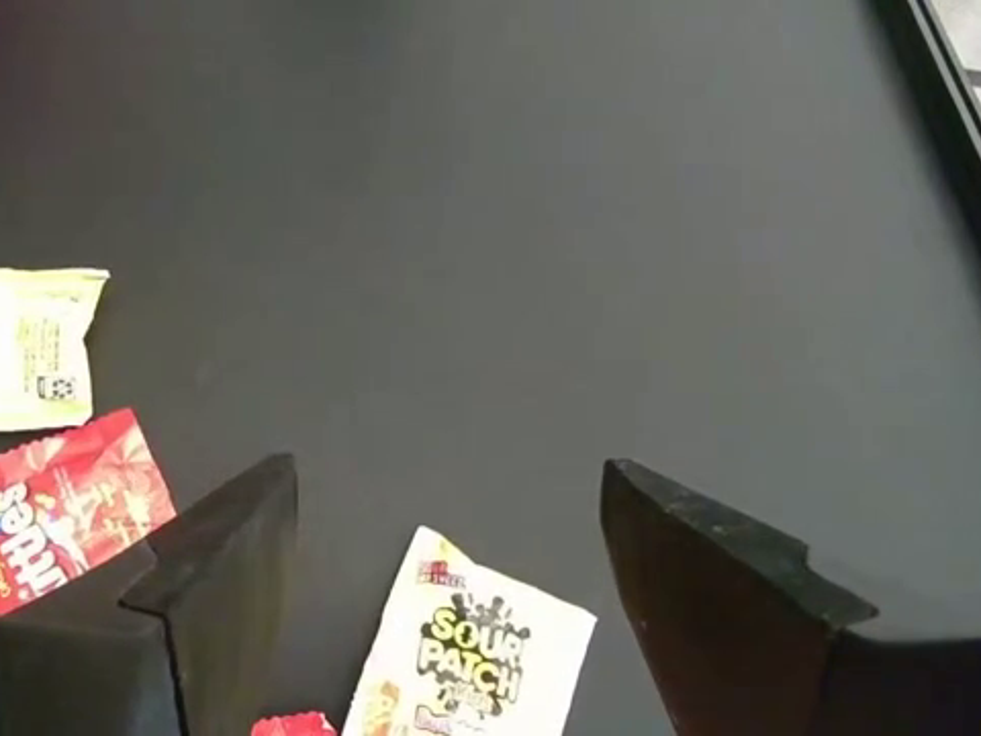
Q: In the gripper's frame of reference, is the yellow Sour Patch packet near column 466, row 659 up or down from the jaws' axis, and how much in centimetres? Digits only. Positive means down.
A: +12.0
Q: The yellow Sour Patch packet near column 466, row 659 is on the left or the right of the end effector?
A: right
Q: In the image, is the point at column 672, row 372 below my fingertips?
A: no
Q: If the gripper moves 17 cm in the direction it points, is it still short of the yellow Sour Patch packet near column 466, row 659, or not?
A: no
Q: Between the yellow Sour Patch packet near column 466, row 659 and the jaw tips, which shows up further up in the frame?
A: the jaw tips
